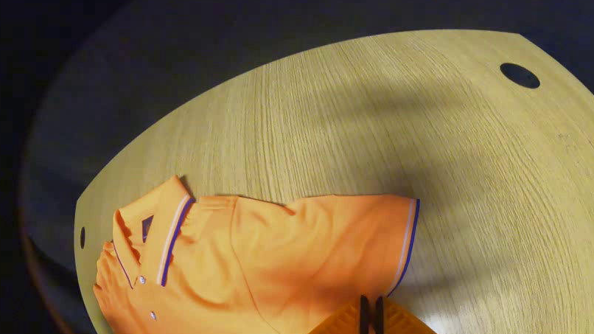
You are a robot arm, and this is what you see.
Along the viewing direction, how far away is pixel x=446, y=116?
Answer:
17.4 centimetres.
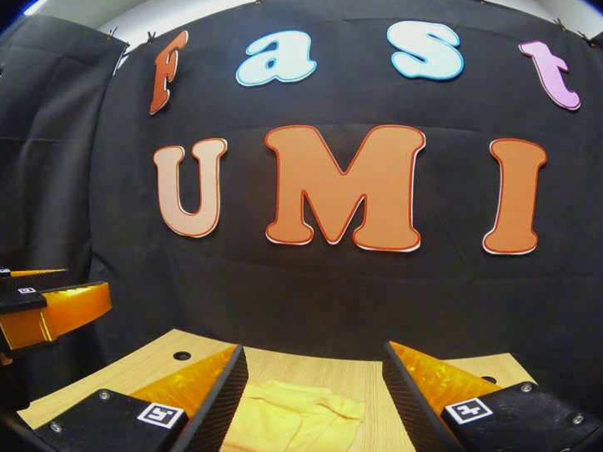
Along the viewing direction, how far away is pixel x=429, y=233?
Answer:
54.2 centimetres.
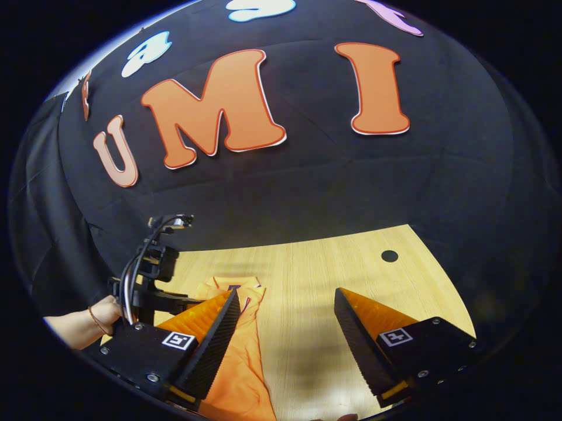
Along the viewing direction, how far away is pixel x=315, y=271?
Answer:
51.8 centimetres.
